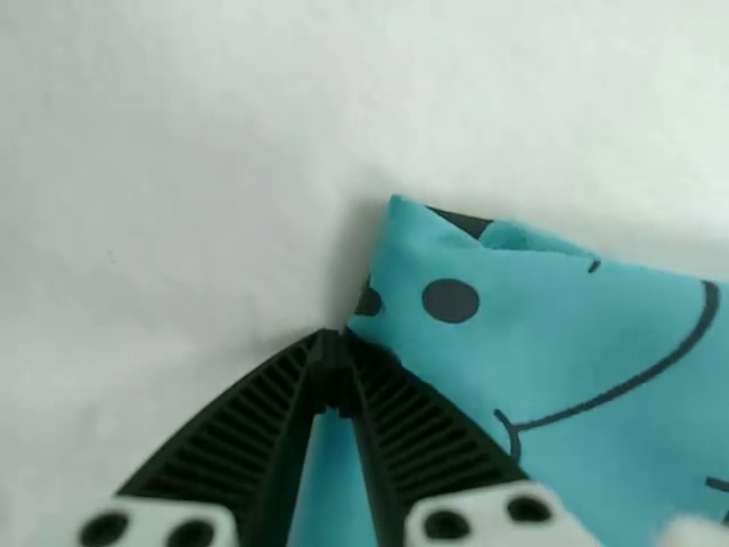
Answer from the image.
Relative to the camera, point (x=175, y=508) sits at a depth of 7 centimetres.
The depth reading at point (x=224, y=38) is 11 centimetres.
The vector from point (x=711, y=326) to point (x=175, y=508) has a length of 12 centimetres.
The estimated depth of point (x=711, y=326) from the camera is 12 centimetres.
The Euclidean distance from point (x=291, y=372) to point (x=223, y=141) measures 5 centimetres.
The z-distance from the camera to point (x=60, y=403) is 12 centimetres.
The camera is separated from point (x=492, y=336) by 12 centimetres.
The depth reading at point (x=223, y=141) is 11 centimetres.
